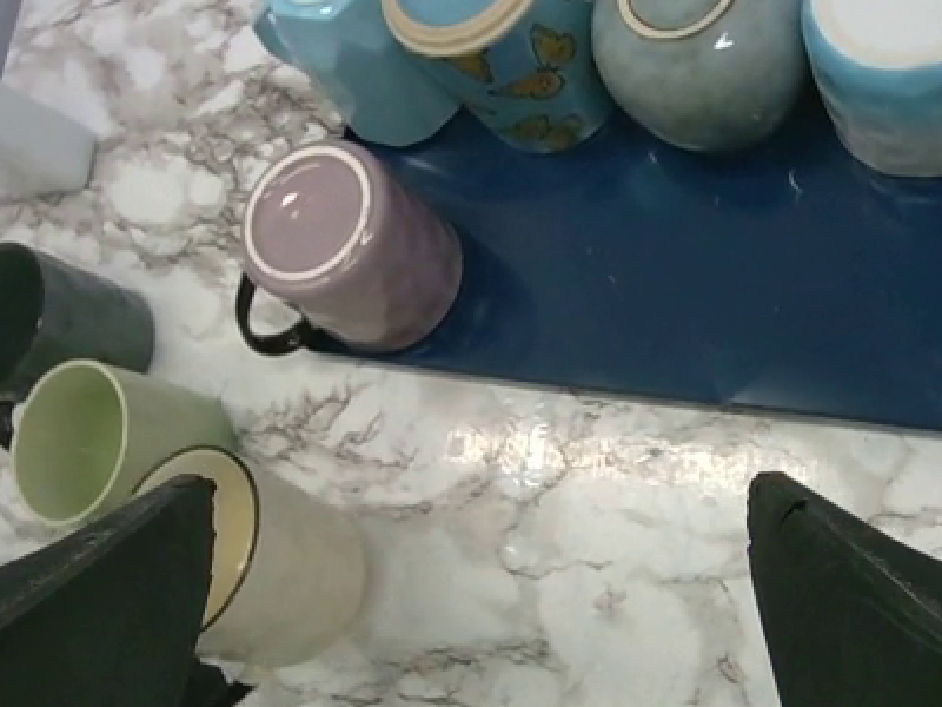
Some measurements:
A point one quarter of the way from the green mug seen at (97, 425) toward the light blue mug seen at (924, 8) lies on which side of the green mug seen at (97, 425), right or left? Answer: Right.
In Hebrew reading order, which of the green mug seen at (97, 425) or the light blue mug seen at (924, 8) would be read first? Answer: The light blue mug.
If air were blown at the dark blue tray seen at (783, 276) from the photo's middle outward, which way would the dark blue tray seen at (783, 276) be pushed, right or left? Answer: Right.
